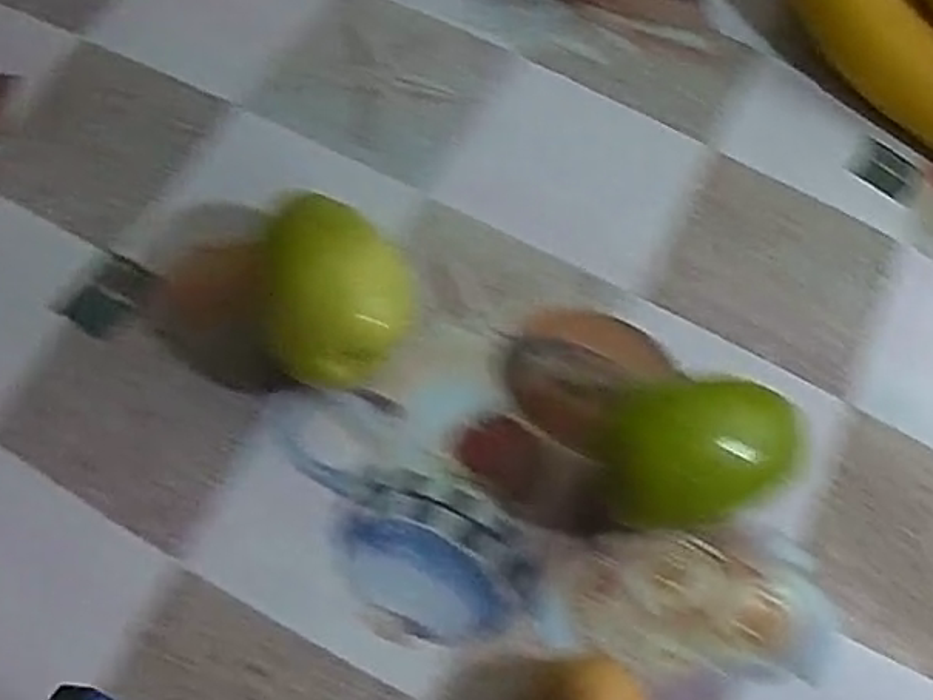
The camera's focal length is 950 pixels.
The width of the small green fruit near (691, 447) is 3.3 centimeters.
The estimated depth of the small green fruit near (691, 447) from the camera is 20.5 centimeters.
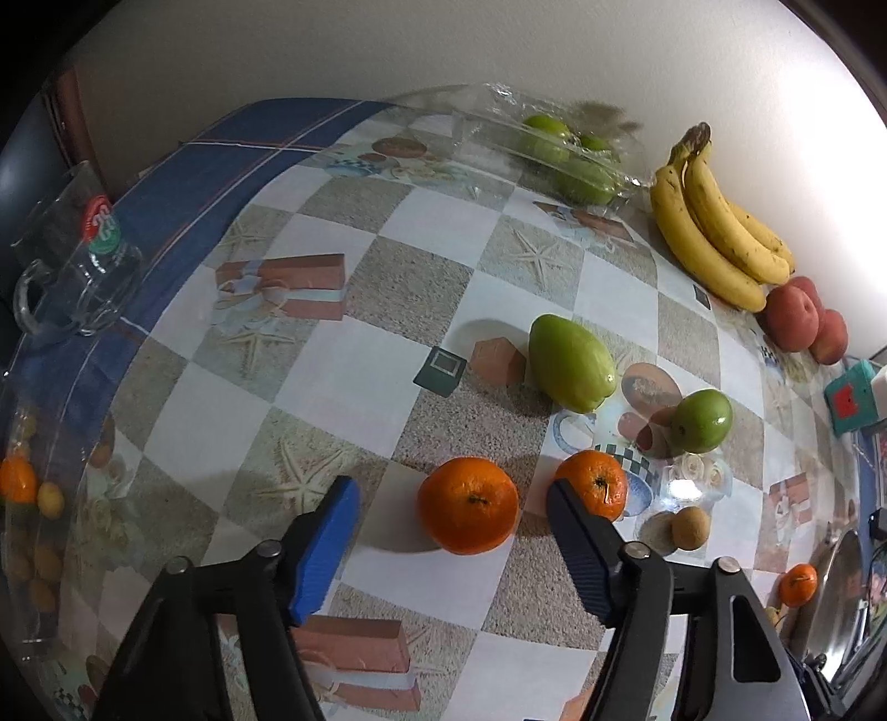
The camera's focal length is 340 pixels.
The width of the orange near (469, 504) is 3.7 centimeters.
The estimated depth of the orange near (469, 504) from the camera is 11.7 centimeters.
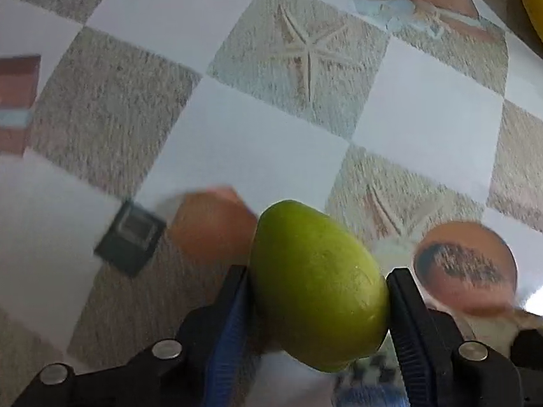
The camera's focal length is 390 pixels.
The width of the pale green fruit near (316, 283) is 3.5 centimeters.
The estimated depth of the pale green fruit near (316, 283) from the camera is 9.9 centimeters.
